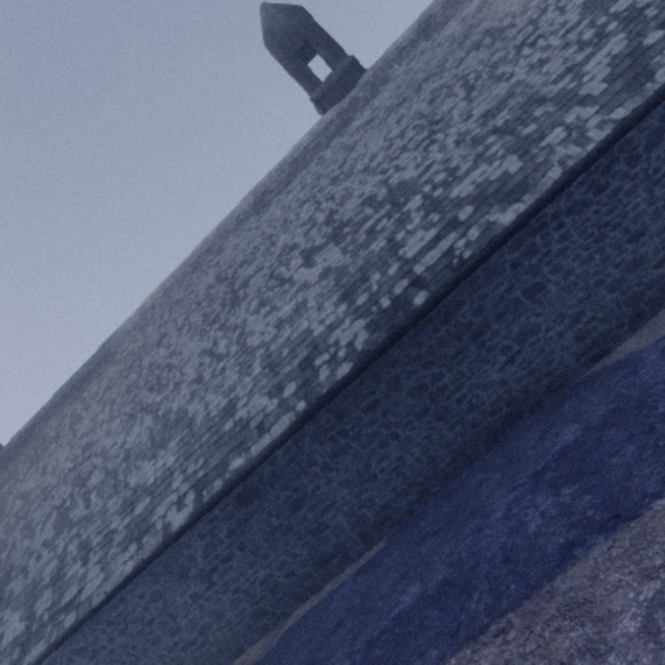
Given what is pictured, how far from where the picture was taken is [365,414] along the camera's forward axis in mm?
10315

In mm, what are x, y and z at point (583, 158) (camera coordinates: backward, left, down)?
(-8691, -4325, -3002)

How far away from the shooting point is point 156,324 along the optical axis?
55.5ft

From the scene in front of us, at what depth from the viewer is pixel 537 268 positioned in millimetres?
9272

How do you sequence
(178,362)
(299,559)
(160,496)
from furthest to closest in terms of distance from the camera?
1. (178,362)
2. (160,496)
3. (299,559)

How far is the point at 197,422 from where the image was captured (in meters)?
12.6

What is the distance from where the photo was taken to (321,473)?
10.7m

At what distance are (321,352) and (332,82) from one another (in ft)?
31.0

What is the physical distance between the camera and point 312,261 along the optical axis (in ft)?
41.7

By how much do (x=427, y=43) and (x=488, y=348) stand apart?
9.94 m

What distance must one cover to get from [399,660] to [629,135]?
8.82m

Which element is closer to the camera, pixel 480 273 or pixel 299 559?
pixel 480 273

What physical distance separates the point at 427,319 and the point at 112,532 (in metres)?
9.03

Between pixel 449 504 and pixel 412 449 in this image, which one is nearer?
pixel 449 504

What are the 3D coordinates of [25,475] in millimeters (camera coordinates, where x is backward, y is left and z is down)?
(-17570, 9772, 4519)

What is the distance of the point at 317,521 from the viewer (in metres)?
10.8

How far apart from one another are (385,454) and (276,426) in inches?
88.2

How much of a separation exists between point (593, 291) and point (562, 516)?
14.8 ft

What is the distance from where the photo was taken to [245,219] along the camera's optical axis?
16.6m

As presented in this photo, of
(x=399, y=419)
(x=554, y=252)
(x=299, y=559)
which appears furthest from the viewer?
(x=299, y=559)

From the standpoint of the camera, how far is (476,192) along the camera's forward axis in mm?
10050

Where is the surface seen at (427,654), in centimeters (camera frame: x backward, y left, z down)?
(-619, -111, 370)
